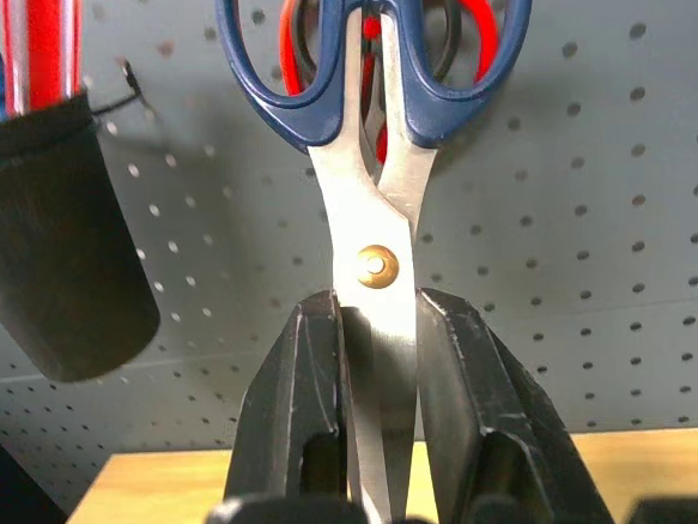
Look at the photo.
Prompt: Between the surface at (x=405, y=160) and the surface at (x=253, y=445), which is nearer the lens?
Response: The surface at (x=253, y=445).

Prompt: How far back from the lens is the surface at (x=232, y=132)? Give it in cm.
Response: 23.5 centimetres.

Prompt: Quick one: depth of the surface at (x=645, y=313)? Give it in cm.
Response: 24.0 centimetres.

Prompt: From where this photo was taken, how far away is the surface at (x=11, y=467)? Give it in cm.
Response: 45.8 centimetres.

